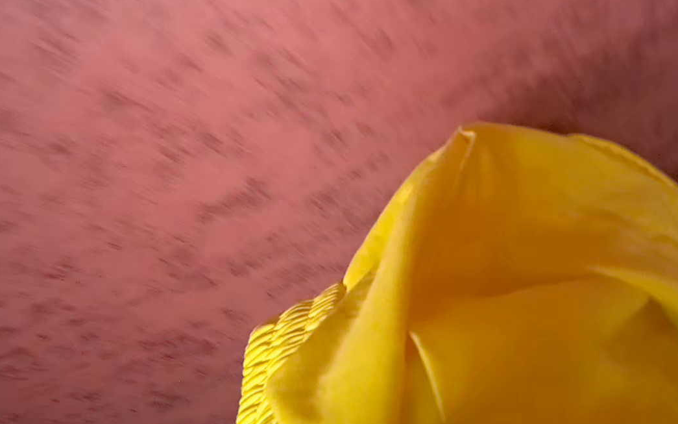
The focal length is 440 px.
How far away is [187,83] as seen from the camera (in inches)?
10.94

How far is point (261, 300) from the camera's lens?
1.394 feet

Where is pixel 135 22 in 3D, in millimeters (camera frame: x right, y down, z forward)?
(-113, -100, 255)

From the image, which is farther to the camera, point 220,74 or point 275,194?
point 275,194

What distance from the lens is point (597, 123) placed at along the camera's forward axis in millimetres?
280

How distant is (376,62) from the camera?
0.858 ft

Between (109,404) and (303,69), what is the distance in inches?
21.49

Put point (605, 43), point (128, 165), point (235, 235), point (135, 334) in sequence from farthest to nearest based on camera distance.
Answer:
point (135, 334), point (235, 235), point (128, 165), point (605, 43)

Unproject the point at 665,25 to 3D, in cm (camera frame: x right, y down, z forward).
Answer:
(18.5, -9.8, 23.8)

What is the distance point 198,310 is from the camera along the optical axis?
44.1cm

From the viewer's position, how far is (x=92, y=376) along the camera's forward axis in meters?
0.55

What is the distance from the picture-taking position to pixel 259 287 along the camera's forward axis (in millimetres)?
411

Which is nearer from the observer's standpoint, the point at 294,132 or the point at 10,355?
the point at 294,132

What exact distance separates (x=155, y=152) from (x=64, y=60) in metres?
0.07

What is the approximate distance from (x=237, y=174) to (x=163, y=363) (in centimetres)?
30.2

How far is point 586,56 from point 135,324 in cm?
45.8

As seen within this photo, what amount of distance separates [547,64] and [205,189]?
24.7 cm

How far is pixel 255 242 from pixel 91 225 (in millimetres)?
132

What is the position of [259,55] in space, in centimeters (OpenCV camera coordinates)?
(-4.6, -8.6, 26.3)

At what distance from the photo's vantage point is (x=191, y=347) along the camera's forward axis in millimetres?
488

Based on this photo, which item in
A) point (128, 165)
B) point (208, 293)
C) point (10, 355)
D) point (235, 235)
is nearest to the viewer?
point (128, 165)

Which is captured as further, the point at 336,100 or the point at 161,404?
the point at 161,404

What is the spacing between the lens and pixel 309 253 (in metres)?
0.38
